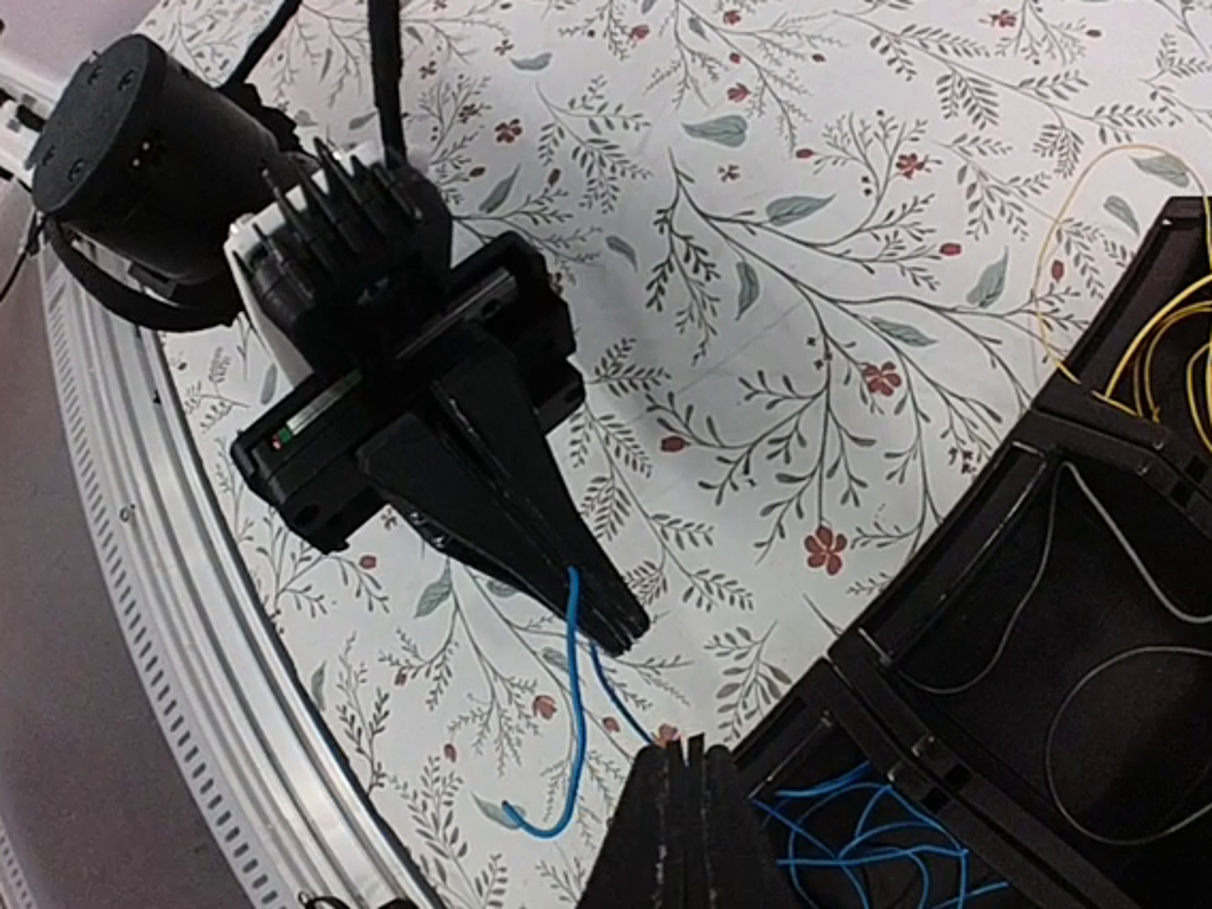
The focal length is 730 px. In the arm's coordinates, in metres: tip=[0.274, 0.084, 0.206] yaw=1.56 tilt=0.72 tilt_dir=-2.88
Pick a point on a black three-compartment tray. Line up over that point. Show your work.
Black three-compartment tray: pixel (1195, 705)
Going straight down, the gripper lands at: (684, 773)
Gap right in the picture ~ 0.171 m
Gap up in the picture ~ -0.041 m (measured parallel to the ground, though from here the point appears above the landing spot)
Picture right, in the arm's axes = (cos(yaw), sin(yaw)) = (cos(1.56), sin(1.56)) = (0.011, 1.000)
Picture up, in the arm's axes = (-sin(yaw), cos(yaw)) = (-1.000, 0.011)
Move = gap right * picture right + gap up * picture up = 0.171 * (0.011, 1.000) + (-0.041) * (-1.000, 0.011) = (0.043, 0.171) m
Target = tip + move = (0.274, 0.084) + (0.043, 0.171) = (0.317, 0.255) m
Length of the move = sqrt(0.043**2 + 0.171**2) = 0.176 m
Lined up to begin with (within 0.02 m)? 0.176 >= 0.02, so no
